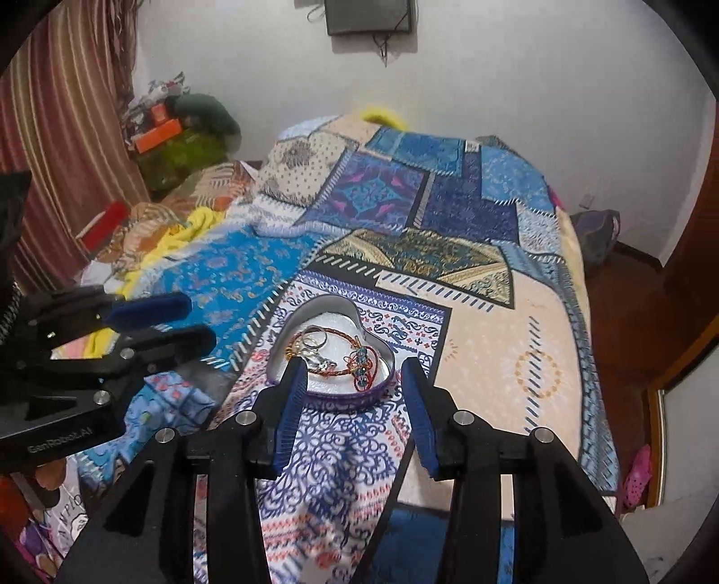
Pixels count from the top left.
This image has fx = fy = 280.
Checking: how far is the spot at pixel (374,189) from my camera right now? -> about 21.2 in
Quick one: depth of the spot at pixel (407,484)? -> about 6.6 in
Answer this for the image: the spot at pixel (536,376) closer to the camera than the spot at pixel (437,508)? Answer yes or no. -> no
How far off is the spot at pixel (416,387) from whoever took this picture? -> about 3.9 in
